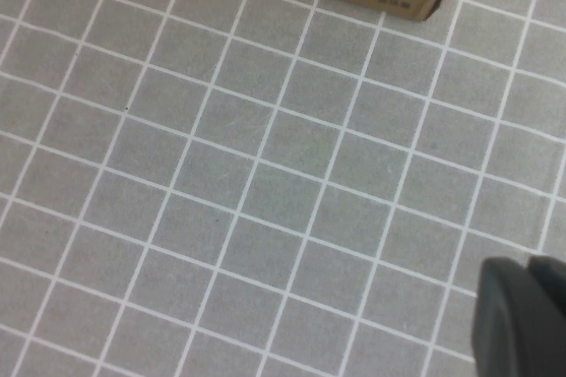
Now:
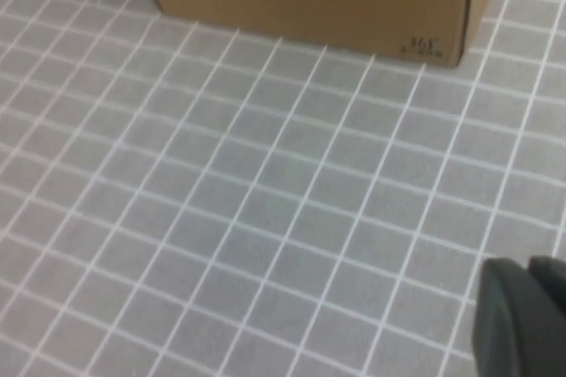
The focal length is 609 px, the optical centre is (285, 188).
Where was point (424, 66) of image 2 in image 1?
[383, 16]
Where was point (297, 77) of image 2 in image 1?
[217, 23]
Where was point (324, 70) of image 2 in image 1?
[254, 13]
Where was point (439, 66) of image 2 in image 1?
[403, 18]
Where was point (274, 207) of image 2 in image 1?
[200, 220]
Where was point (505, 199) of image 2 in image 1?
[478, 212]
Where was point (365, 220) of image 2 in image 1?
[314, 238]
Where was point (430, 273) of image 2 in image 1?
[391, 310]
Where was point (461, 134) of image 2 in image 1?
[429, 120]
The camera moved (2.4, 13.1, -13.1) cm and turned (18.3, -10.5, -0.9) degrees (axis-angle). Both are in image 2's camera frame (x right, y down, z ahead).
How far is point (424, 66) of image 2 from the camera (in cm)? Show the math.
Match in image 1: (383, 16)
Lens distortion: small
Without the rotation = (383, 16) rotated by (-18.3, 10.5, 0.9) degrees = (498, 215)
Shift in y = 215 − 66 = 149 px
Pixels from centre = 215 − 188 = 27 px
Depth = (focal length × move down − pixels from centre × move ahead) / shift = (609 × 13.1 − 27 × (-13.1)) / 149 = (7977.9 − (-353.7)) / 149 = 8331.6 / 149 = 55.9 cm
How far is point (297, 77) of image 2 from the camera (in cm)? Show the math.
Match in image 1: (217, 23)
Lens distortion: small
Without the rotation = (217, 23) rotated by (-18.3, 10.5, 0.9) degrees = (331, 222)
Shift in y = 222 − 77 = 145 px
Pixels from centre = 222 − 188 = 34 px
Depth = (focal length × move down − pixels from centre × move ahead) / shift = (609 × 13.1 − 34 × (-13.1)) / 145 = (7977.9 − (-445.4)) / 145 = 8423.3 / 145 = 58.1 cm
